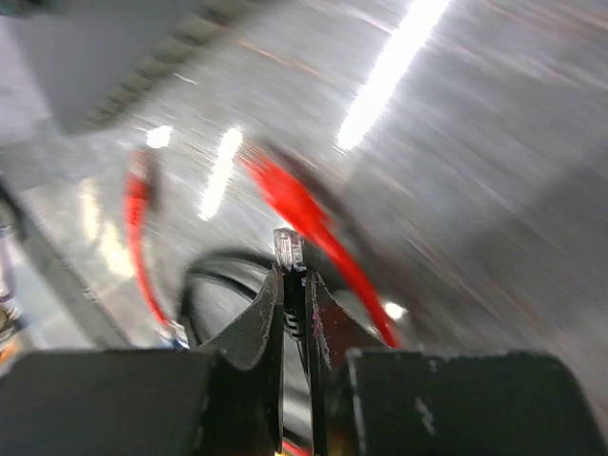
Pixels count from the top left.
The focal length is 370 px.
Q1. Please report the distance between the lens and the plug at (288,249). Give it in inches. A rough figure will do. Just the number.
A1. 6

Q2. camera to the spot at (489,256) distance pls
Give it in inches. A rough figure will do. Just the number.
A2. 4

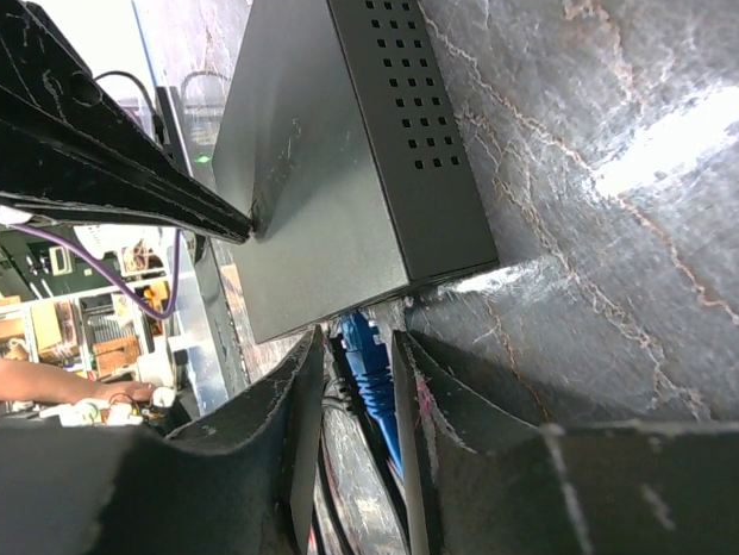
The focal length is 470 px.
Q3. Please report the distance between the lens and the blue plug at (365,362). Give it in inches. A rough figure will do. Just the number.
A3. 6

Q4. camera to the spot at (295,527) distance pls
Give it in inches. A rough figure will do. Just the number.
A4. 3

